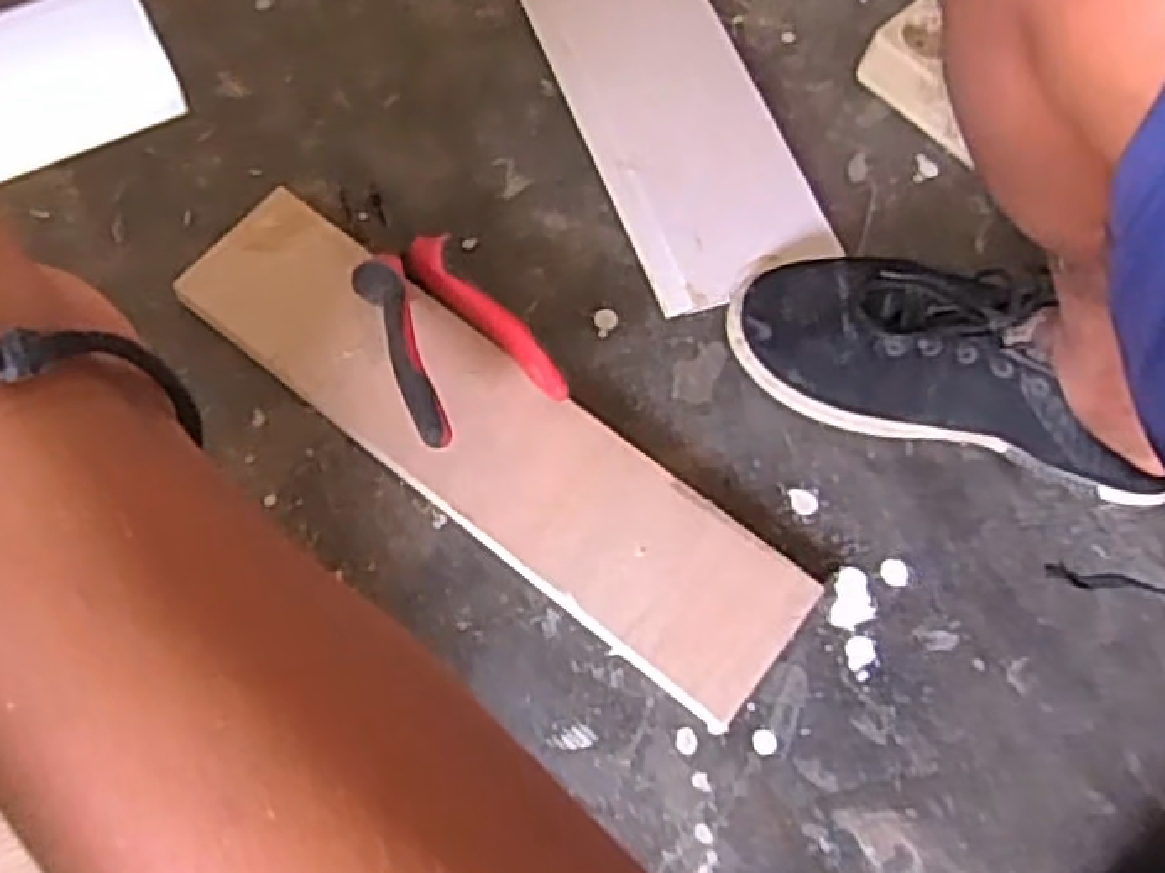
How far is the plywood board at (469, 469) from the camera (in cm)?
60.9
